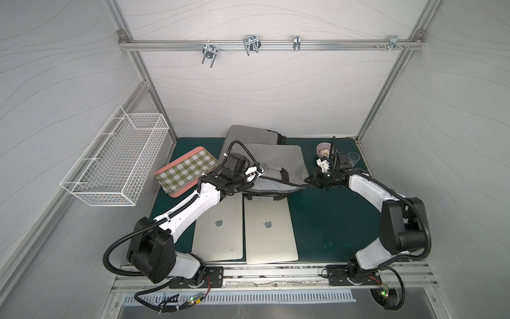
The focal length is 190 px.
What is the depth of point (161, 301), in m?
0.713
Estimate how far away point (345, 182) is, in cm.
68.0
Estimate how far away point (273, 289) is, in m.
0.736
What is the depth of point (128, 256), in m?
0.443
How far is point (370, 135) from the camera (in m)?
1.195
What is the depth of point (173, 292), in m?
0.728
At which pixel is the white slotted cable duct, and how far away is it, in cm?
(237, 298), 71.8 cm
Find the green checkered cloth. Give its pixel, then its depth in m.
(173, 178), 1.041 m
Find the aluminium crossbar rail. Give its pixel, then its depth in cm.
(122, 45), 78.3 cm
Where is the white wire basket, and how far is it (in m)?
(114, 169), 0.697 m
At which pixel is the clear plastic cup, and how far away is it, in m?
(352, 157), 1.097 m
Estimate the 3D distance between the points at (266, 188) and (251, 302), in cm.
43.9
